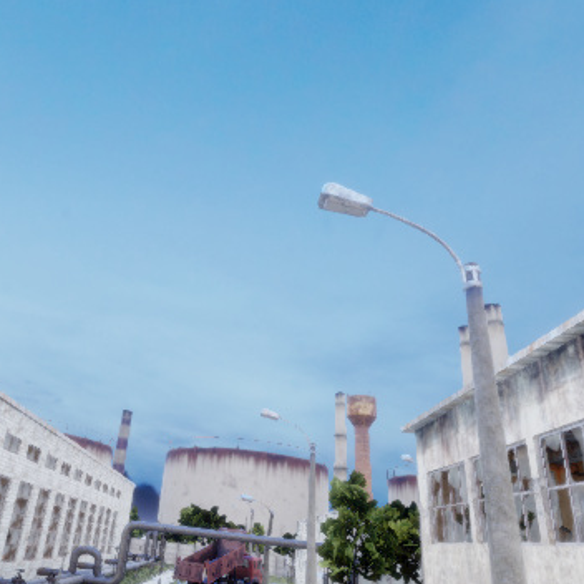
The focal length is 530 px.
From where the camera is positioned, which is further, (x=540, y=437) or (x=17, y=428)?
(x=17, y=428)

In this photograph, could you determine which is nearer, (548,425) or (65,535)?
(548,425)

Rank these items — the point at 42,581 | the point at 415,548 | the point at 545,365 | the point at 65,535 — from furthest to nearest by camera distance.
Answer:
the point at 65,535 → the point at 415,548 → the point at 42,581 → the point at 545,365

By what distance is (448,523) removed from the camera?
901 inches

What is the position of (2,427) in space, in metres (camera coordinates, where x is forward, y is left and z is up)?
(30.72, 18.29, -8.56)

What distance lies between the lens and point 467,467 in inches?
760

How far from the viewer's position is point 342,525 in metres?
37.4

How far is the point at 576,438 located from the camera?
24.5m

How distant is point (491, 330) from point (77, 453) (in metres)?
47.4

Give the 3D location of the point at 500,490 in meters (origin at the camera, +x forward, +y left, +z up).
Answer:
(7.59, -2.62, -2.61)

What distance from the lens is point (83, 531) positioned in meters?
52.3

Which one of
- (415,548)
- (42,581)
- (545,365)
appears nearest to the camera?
(545,365)

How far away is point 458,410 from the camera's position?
802 inches

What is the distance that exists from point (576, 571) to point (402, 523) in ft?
82.2

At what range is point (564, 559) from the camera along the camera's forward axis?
13.8 meters

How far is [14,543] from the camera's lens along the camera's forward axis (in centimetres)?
3562

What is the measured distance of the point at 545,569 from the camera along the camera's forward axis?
47.8 feet

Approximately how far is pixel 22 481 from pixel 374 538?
24.6m

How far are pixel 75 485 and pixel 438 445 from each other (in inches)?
1537

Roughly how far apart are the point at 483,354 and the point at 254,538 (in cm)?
3682

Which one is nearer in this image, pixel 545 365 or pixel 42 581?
pixel 545 365

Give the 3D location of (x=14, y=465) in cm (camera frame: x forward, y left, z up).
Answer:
(3301, 1879, -1173)

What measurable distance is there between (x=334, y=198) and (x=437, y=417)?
15.2 metres
